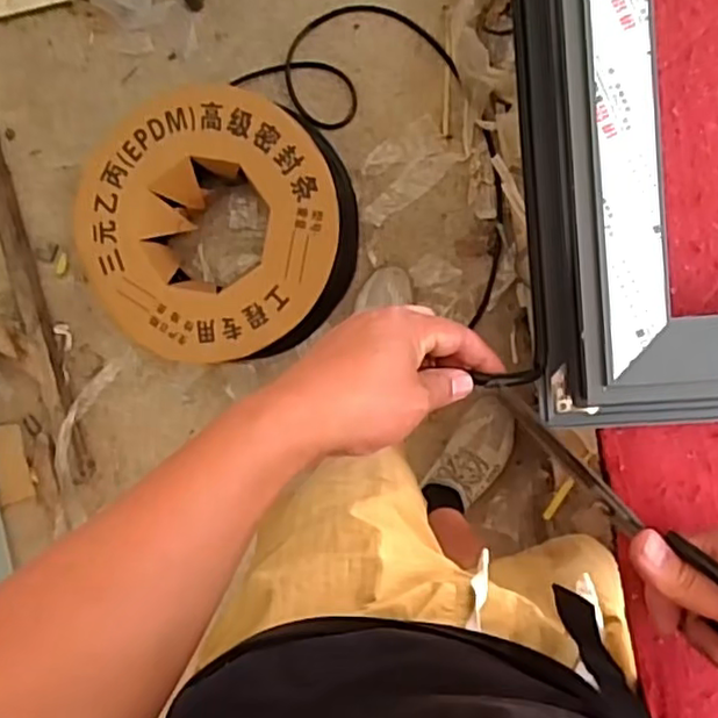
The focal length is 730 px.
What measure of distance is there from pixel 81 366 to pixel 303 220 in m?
0.55

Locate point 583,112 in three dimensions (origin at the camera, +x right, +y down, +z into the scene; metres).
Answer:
(0.130, -0.143, 0.424)

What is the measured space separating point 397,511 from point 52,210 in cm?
107.8

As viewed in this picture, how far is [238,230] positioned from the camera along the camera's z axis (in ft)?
4.49

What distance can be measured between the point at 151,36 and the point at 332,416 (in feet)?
4.08

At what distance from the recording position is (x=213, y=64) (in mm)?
1372

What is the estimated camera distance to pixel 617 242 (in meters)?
0.42

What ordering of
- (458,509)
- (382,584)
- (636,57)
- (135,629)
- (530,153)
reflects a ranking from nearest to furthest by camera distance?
(135,629), (636,57), (530,153), (382,584), (458,509)

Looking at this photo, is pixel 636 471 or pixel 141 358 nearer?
pixel 636 471

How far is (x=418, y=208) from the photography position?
1.33 metres

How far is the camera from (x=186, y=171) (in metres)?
1.27

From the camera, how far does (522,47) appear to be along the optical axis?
47.5 centimetres

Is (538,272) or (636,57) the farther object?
(538,272)

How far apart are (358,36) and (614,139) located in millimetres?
1031

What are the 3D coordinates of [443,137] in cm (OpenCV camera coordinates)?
(15.1, -39.7, 131.4)

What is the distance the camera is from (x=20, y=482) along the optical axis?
1.48 meters

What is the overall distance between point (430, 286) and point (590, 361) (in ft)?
2.92

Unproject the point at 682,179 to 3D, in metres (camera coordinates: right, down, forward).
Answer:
(0.207, -0.115, 0.469)

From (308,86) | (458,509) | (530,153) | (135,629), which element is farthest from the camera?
(308,86)

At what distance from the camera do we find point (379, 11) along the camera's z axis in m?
1.32

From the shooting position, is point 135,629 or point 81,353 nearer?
point 135,629

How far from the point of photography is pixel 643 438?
0.49m

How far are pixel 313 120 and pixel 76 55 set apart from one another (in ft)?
1.64
